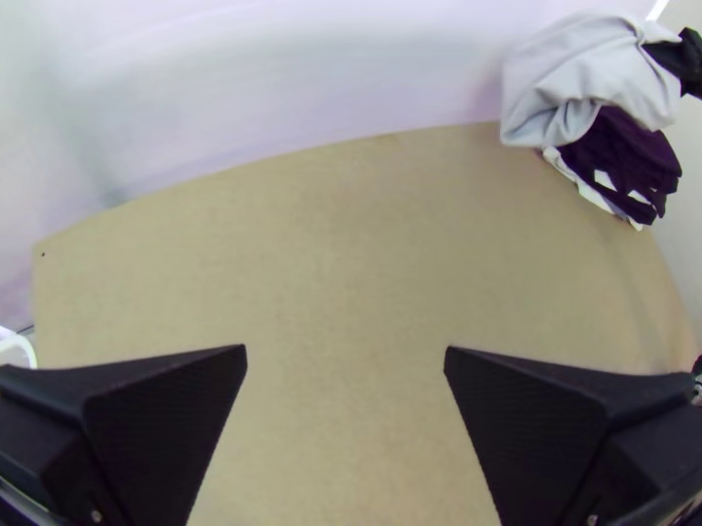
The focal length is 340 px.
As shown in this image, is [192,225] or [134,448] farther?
[192,225]

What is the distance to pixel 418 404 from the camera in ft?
1.173

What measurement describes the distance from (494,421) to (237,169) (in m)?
0.463

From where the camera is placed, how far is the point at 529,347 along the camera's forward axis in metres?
0.409

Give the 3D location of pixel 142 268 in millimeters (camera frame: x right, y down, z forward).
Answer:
(-264, 6, 370)

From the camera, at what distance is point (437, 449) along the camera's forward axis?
338mm

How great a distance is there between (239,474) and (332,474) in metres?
0.102

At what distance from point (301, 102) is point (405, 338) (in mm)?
398

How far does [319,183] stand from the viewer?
0.463 m

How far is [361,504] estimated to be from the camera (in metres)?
0.300

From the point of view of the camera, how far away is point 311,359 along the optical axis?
361 millimetres

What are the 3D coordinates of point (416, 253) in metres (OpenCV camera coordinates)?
(0.087, -0.012, 0.441)

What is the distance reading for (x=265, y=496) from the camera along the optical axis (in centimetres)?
28.9

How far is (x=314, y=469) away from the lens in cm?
31.1

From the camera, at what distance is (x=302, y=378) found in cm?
35.1

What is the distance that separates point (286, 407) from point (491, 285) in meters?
0.311

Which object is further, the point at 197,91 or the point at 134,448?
the point at 197,91

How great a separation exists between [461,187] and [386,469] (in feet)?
1.369

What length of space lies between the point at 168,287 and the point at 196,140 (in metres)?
0.251

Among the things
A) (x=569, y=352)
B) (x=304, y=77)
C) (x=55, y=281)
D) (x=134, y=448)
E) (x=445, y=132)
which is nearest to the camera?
(x=134, y=448)

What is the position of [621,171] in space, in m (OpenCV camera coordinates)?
(0.533, -0.182, 0.485)

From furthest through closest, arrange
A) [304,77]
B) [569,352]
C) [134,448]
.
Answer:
[304,77] > [569,352] > [134,448]

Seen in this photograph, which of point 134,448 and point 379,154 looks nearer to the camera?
point 134,448
